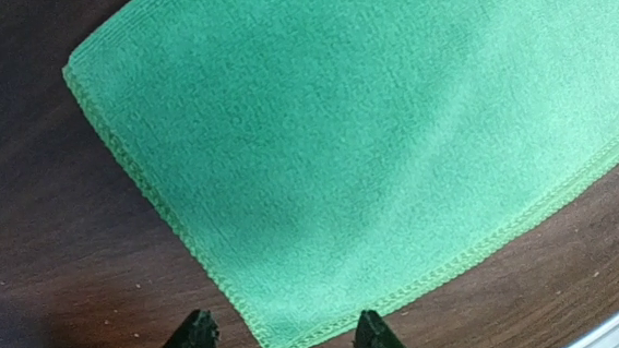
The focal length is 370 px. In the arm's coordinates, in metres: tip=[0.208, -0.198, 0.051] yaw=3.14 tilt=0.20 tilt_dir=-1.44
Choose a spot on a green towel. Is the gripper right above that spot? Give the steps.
Green towel: pixel (365, 90)
Going straight down, the gripper lands at: (285, 257)
Gap right in the image: about 0.026 m
Gap up in the image: about 0.062 m
Image right, in the arm's axes = (cos(yaw), sin(yaw)) = (cos(3.14), sin(3.14)) = (-1.000, 0.002)
Image up, in the arm's axes = (-sin(yaw), cos(yaw)) = (-0.002, -1.000)
Move = gap right * image right + gap up * image up = 0.026 * (-1.000, 0.002) + 0.062 * (-0.002, -1.000) = (-0.026, -0.062) m
Target = tip + move = (0.208, -0.198) + (-0.026, -0.062) = (0.182, -0.260) m
Length of the move = sqrt((-0.026)^2 + (-0.062)^2) = 0.067 m
Lined up (within 0.02 m)? 0.067 >= 0.02, so no
